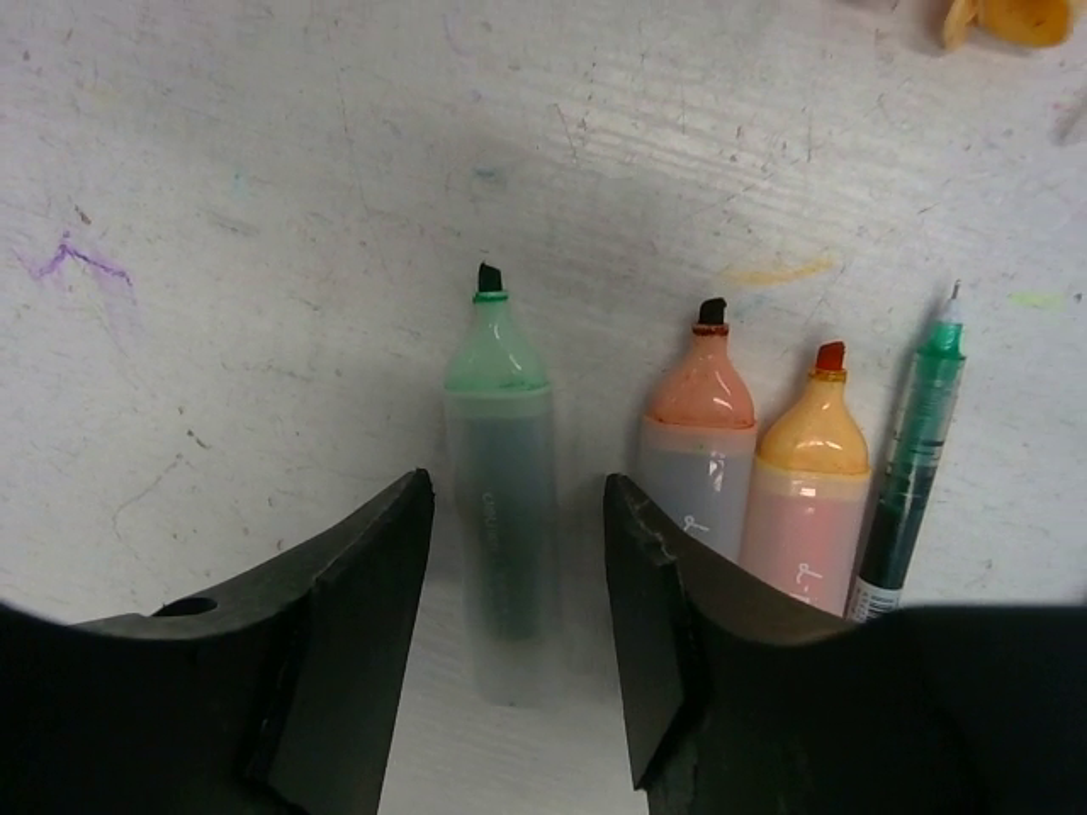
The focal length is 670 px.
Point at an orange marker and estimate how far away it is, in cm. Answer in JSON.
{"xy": [812, 474], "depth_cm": 13.3}
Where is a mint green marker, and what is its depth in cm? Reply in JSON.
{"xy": [500, 420], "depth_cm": 14.0}
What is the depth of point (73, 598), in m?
0.183
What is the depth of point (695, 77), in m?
0.129
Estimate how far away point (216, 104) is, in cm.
14.1
